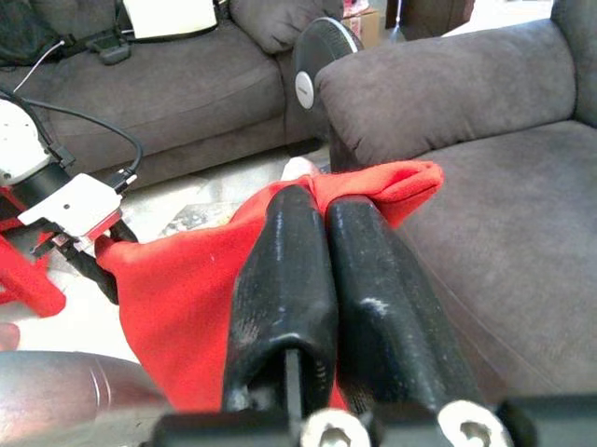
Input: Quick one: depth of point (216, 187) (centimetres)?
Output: 102.7 centimetres
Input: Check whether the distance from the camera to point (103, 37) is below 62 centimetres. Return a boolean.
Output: False
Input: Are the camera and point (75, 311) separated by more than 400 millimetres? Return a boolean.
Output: True
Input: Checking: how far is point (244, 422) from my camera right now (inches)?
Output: 1.9 inches
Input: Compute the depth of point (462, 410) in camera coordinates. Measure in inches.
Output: 2.2 inches
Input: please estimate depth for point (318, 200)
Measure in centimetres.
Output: 8.5 centimetres
